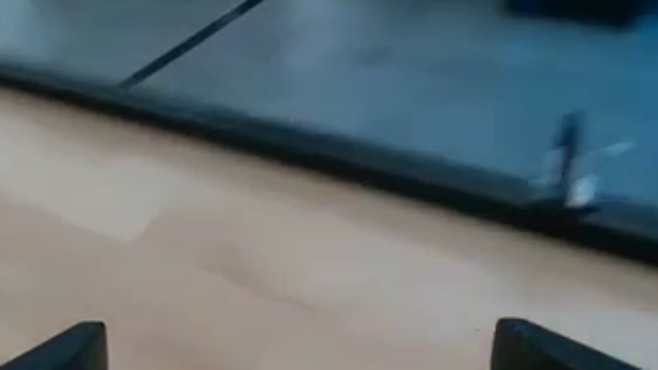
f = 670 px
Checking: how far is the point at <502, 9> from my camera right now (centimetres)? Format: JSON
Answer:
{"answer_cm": 285.4}
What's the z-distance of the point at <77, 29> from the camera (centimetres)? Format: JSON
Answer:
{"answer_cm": 288.1}
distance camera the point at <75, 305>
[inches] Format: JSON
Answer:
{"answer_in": 12.4}
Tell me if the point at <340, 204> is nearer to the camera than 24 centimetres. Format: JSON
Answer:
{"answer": false}
